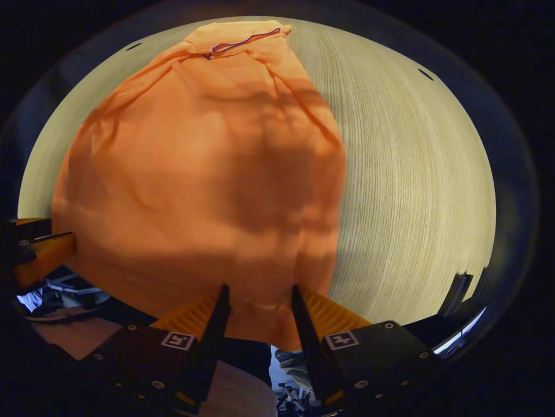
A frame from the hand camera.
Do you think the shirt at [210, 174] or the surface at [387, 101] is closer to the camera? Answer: The shirt at [210, 174], I think.
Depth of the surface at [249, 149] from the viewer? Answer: Around 5.3 inches.
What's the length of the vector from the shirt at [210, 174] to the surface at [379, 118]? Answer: I'd say 7.4 inches.
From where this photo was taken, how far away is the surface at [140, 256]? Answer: Maybe 4.4 inches.
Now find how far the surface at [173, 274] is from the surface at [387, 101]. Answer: I'd say 12.4 inches.
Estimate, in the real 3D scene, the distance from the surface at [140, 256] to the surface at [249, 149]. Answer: Roughly 5.1 inches in a straight line.
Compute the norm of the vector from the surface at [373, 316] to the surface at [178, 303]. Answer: Somewhere around 7.1 inches.
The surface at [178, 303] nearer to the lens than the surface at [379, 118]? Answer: Yes.
